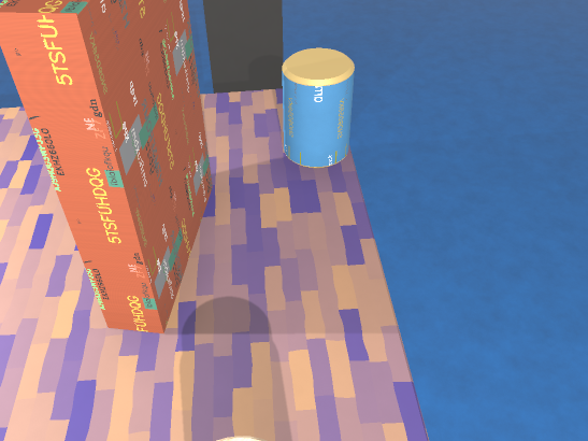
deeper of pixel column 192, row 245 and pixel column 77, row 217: pixel column 192, row 245
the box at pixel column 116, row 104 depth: 35.1 centimeters
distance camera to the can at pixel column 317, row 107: 58.8 centimeters
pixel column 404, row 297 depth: 162.7 centimeters
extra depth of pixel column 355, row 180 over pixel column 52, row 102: 30.0 centimeters
